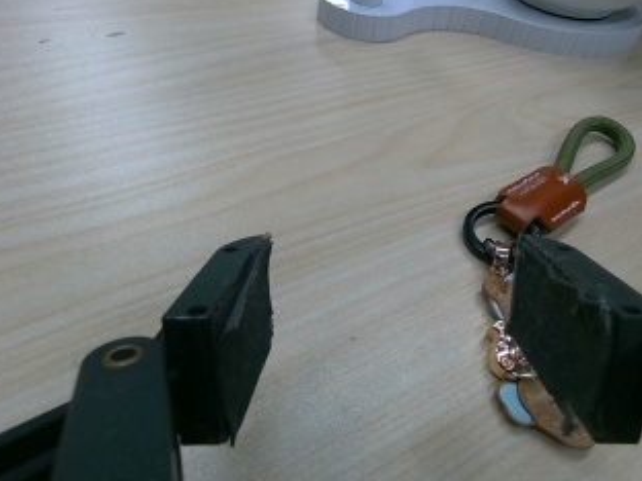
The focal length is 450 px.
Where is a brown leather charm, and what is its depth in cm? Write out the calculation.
Location: (542, 198)
Opposite edges: (526, 178), (554, 228)
Apparent size = sqrt((554 - 526)**2 + (228 - 178)**2) = 57 px
True size ~ 2.3 cm
Depth = focal length * true size / apparent size = 450 * 2.3 / 57 = 18.2 cm
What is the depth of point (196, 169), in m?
0.17
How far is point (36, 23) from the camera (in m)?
0.23
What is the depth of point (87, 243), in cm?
14.4
